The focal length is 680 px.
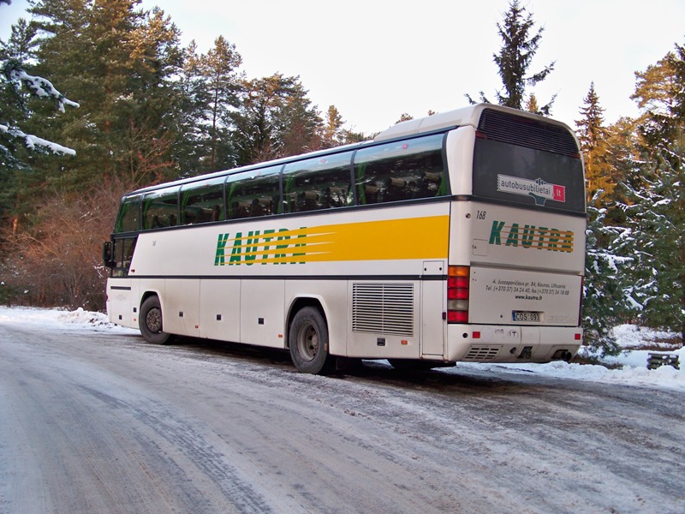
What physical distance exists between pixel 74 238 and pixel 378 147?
24888 millimetres

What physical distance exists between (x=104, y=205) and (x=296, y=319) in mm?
23728

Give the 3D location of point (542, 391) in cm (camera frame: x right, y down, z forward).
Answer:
(280, 189, 951)

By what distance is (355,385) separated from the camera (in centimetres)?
995

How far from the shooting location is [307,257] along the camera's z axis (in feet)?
37.1

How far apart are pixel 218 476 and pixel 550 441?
314cm

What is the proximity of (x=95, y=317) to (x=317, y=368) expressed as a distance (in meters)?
14.6

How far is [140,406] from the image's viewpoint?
8.02 m

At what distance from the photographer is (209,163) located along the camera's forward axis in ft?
147

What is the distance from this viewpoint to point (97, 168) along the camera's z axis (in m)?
38.7

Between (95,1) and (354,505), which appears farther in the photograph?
(95,1)

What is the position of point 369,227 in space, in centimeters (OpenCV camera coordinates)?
(40, -44, 1010)

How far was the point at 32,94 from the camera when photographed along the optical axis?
13.7m

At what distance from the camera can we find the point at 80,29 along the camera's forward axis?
39.1 meters

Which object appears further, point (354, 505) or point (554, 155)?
point (554, 155)

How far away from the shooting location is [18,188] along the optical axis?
138 ft

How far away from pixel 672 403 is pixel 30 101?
37.0 metres

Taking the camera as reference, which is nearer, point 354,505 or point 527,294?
point 354,505

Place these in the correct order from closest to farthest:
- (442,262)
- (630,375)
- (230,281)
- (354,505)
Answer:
(354,505), (442,262), (630,375), (230,281)

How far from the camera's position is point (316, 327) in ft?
36.0

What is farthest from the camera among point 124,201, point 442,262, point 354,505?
point 124,201

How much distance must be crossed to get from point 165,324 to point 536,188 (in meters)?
9.50

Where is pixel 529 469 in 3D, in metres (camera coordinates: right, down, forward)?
(1.53, 1.73, 5.54)
